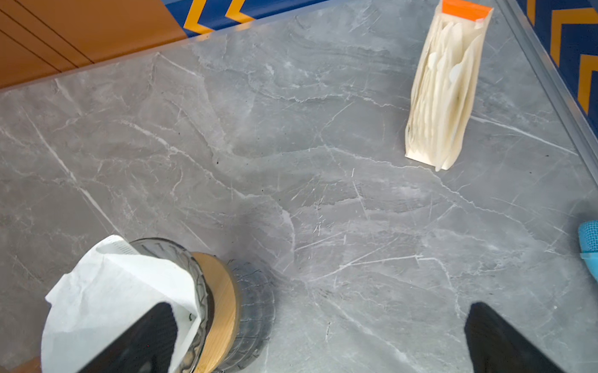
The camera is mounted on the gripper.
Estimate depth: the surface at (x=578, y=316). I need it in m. The depth is 0.288 meters.
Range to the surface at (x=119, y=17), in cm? Estimated at 50.9 centimeters.
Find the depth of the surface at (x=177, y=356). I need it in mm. Depth: 200 millimeters.
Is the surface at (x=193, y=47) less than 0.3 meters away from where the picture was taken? No.
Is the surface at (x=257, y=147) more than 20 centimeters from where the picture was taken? Yes.
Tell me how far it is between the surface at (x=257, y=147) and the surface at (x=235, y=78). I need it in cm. approx 13.1 centimeters
